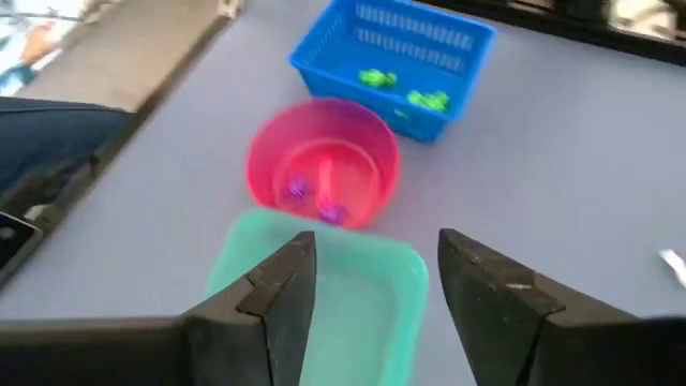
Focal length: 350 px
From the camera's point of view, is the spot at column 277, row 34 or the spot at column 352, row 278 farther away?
The spot at column 277, row 34 sits farther back.
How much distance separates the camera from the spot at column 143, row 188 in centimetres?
Approximately 32.4 centimetres.
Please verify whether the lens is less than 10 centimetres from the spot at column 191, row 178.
no
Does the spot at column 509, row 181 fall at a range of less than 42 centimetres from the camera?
yes
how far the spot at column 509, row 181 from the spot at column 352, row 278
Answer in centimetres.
Roughly 16.1 centimetres.
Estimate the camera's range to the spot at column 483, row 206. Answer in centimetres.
I'd estimate 29.5 centimetres.
